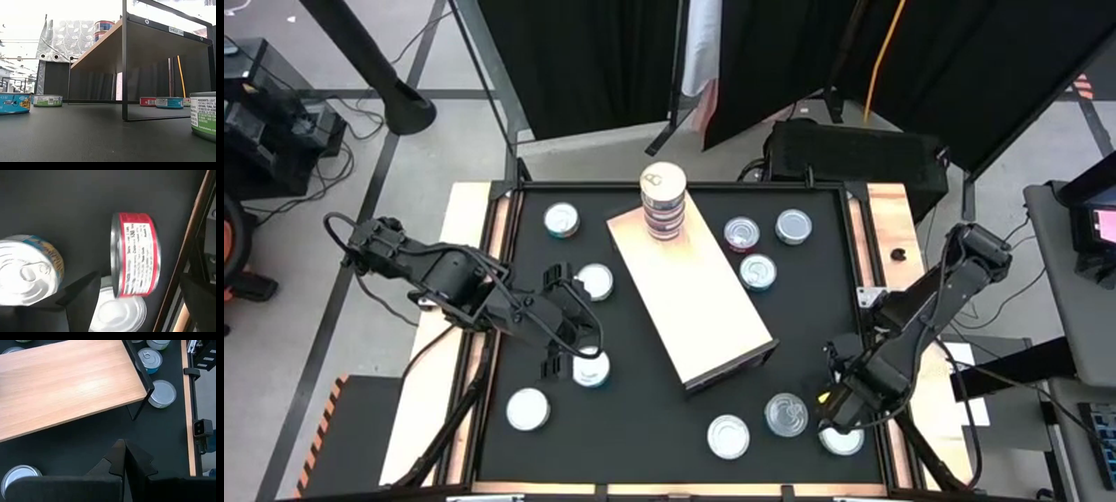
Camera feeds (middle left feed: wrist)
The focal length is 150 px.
gripper lateral delta to the flat blue-labelled tin at (22, 271)	left 4.9 inches
horizontal and vertical gripper correction for the red-labelled tin at (134, 255)	left 0.2 inches / up 0.6 inches
the flat blue-labelled tin at (22, 271) depth along approach from fingertips	1.6 inches
